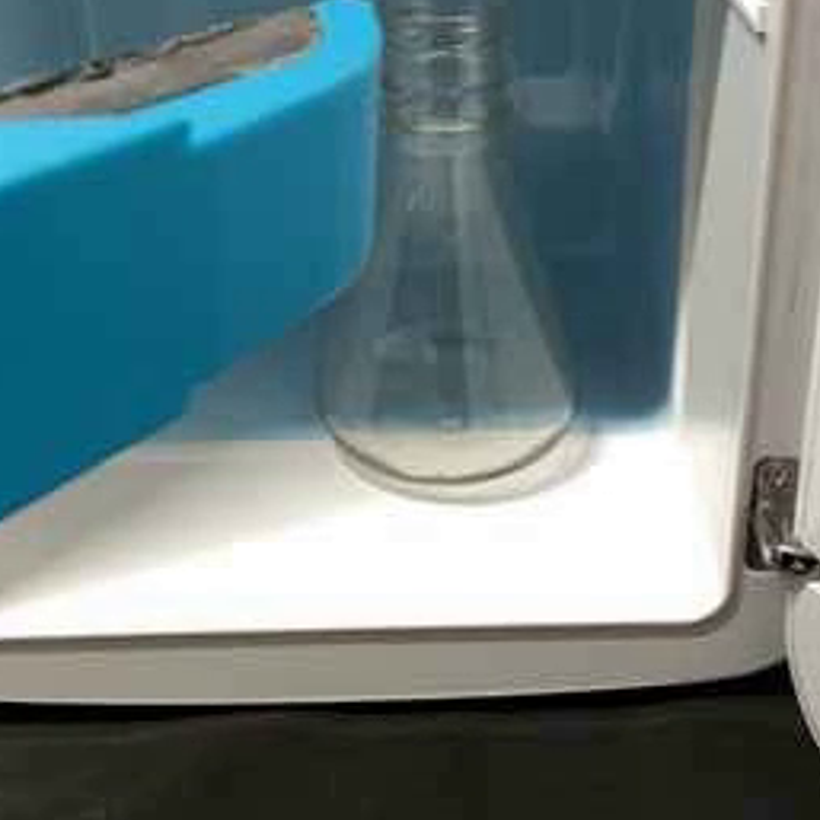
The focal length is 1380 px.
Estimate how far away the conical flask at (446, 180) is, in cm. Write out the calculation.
Real size ≈ 15.1 cm
Edge pixels: (446, 1), (446, 499)
Size in pixels = 499 − 1 = 498 px
Depth = focal length × real size ÷ size in pixels = 1380 × 15.1 ÷ 498 = 41.8 cm
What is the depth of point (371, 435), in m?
0.439
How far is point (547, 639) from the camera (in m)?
0.376
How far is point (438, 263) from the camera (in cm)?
42.1
